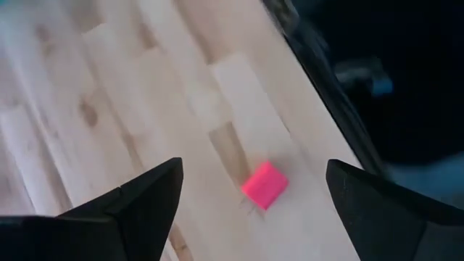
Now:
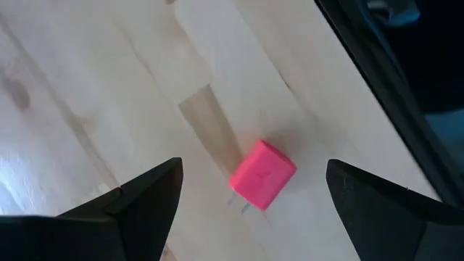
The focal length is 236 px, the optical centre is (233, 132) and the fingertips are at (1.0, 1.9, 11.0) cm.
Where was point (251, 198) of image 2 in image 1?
[257, 200]
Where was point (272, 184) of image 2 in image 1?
[272, 191]
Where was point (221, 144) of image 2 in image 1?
[235, 163]
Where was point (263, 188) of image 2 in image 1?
[266, 193]
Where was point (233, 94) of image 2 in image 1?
[247, 129]
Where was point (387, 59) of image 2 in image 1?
[354, 117]
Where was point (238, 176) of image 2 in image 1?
[249, 184]
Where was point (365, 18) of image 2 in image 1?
[337, 86]
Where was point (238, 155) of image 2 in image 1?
[248, 172]
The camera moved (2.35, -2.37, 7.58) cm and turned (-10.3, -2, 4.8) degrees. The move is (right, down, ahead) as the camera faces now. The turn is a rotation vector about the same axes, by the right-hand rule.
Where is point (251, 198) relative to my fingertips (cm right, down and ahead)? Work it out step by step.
Same point in image 1: (257, 200)
Lens distortion: small
Without the rotation = (257, 200) rotated by (10.3, 2, -4.8) degrees = (268, 154)
Disparity in y = 154 - 198 = -44 px
Pixels from centre = 154 - 132 = 22 px
Depth = (focal length * move down - pixels from centre * move ahead) / disparity = (236 * (-2.37) - 22 * 7.58) / (-44) = (-559.32 - 166.76) / (-44) = -726.08 / (-44) = 16.5 cm
Right of the camera = (x - centre x) * depth / focal length = (251 - 233) * 16.5 / 236 = 1.3 cm
Down from the camera = (y - centre y) * depth / focal length = (198 - 132) * 16.5 / 236 = 4.6 cm
Offset = (right, down, depth) - fingertips = (1.3, 4.6, 16.5) - (1.0, 1.9, 11.0) = (0.3, 2.7, 5.5) cm
Between the fingers? no
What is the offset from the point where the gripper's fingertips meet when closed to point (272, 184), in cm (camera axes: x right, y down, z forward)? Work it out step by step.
Same point in image 1: (272, 191)
Lens distortion: small
Without the rotation = (272, 191) rotated by (10.3, 2, -4.8) degrees = (282, 144)
Disparity in y = 144 - 184 = -40 px
Pixels from centre = 144 - 132 = 12 px
Depth = (focal length * move down - pixels from centre * move ahead) / disparity = (236 * (-2.37) - 12 * 7.58) / (-40) = (-559.32 - 90.96) / (-40) = -650.28 / (-40) = 16.3 cm
Right of the camera = (x - centre x) * depth / focal length = (272 - 233) * 16.3 / 236 = 2.7 cm
Down from the camera = (y - centre y) * depth / focal length = (184 - 132) * 16.3 / 236 = 3.6 cm
Offset = (right, down, depth) - fingertips = (2.7, 3.6, 16.3) - (1.0, 1.9, 11.0) = (1.7, 1.7, 5.3) cm
Between the fingers? no
